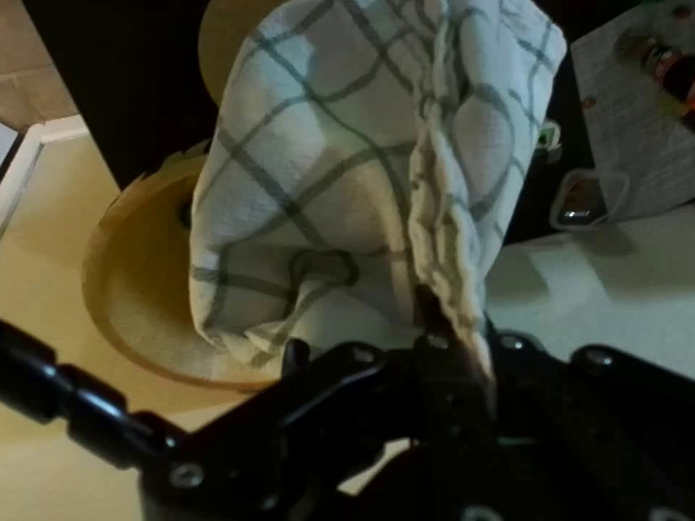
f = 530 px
Query: Under 70 cm from the camera, the bowl @ (132,311)? Return a boolean.
Result: true
Query: Please tell me the depth of the point at (576,114) as seen from the camera. (in cm) Roughly is fine.
Result: In this image, the depth of the point at (576,114) is roughly 63 cm.
Query: I need to know which of the point at (126,229) and the point at (633,327) is farther from the camera.
Result: Between the point at (633,327) and the point at (126,229), the one that lies farther from the camera is the point at (633,327).
